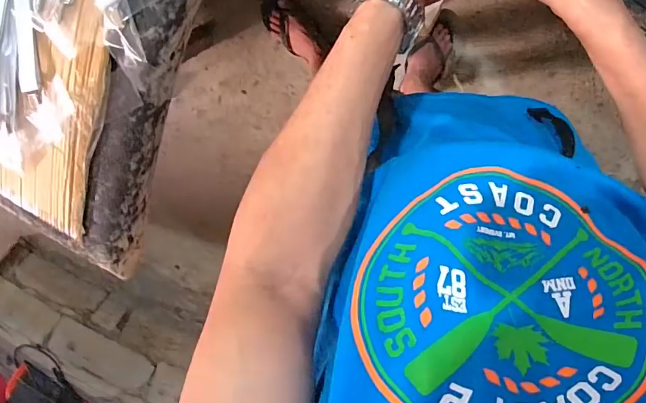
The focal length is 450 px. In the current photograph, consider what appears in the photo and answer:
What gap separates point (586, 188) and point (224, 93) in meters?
1.152

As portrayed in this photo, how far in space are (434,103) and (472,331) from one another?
13.71 inches

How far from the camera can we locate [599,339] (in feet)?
0.672

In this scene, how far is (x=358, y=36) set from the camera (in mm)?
323

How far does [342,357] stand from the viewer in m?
0.222

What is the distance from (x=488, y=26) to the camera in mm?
1073

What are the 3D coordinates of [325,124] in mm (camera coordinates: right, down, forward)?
(1, -55, 323)

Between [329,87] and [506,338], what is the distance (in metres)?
0.210

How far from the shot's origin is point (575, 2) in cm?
28.5

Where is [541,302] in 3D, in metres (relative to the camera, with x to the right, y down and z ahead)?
(0.125, 0.063, 0.240)

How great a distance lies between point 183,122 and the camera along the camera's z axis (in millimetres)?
1341

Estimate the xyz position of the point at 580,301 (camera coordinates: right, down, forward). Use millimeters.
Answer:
(148, 63, 232)

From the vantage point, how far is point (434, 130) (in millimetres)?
450

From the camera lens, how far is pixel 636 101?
0.922ft

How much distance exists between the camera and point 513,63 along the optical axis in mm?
1119
